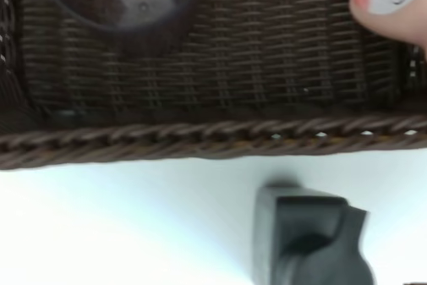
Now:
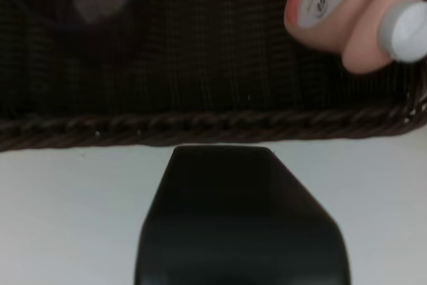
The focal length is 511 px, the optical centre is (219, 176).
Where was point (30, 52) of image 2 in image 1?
[64, 45]
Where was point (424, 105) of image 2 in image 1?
out of view
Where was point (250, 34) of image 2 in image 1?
[308, 19]
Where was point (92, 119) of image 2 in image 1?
[139, 130]
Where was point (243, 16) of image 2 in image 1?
out of view
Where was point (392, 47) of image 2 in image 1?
out of view
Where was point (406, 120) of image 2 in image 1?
out of view
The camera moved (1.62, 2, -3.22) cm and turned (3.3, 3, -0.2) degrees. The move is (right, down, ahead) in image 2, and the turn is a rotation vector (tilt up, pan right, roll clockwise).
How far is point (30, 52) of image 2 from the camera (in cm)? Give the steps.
Same point in image 1: (64, 45)
Lens distortion: small
With the camera's turn undone = (64, 45) rotated by (-3.3, -3, 0.2) degrees = (37, 73)
Shift in y = 73 - 52 = 21 px
Pixels from centre = 73 - 176 = -103 px
Depth = (focal length * move down - pixels from centre * move ahead) / shift = (511 * 2 - (-103) * (-3.22)) / 21 = (1022 - 331.66) / 21 = 690.34 / 21 = 32.9 cm
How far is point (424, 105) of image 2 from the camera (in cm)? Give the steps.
Same point in image 1: out of view, so can't triangulate
Estimated depth: about 25.7 cm
